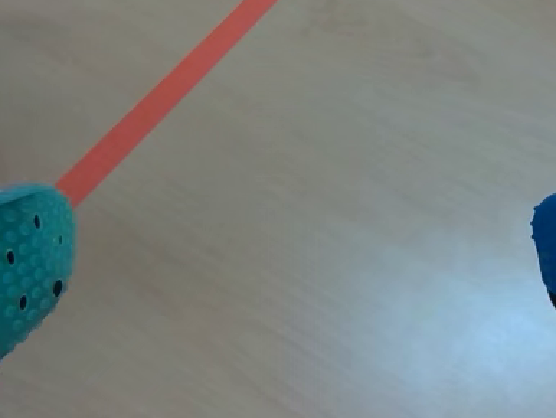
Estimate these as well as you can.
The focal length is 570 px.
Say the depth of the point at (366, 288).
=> about 31.3 centimetres
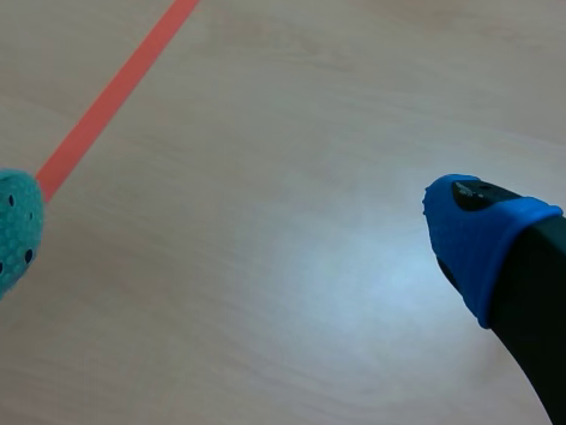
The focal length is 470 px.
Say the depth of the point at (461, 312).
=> about 30.8 centimetres
